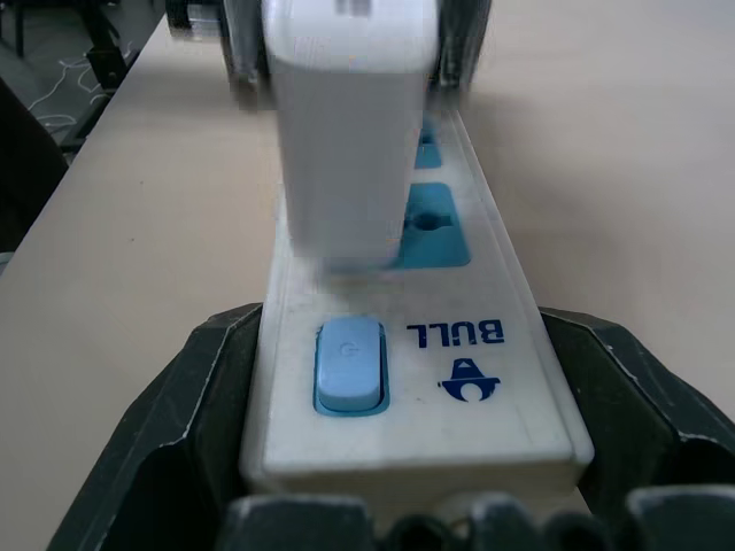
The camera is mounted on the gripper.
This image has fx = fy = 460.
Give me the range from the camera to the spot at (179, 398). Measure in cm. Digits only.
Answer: 6.2
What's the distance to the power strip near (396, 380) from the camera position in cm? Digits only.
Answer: 7.7
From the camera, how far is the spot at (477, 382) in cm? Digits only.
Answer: 7.6
